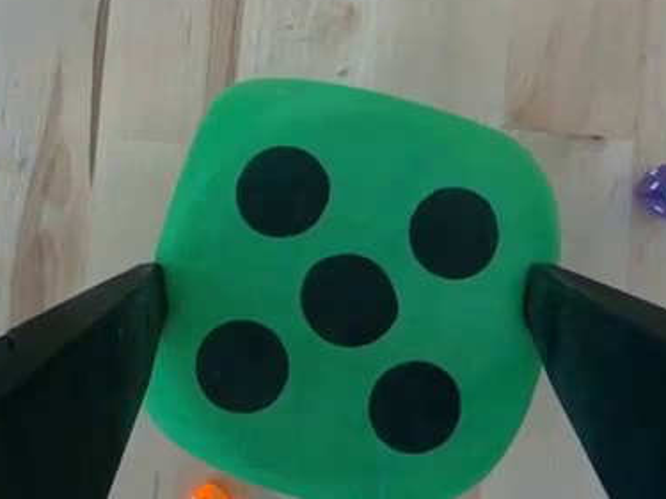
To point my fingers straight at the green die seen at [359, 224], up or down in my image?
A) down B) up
B
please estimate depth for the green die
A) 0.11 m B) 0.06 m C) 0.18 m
A
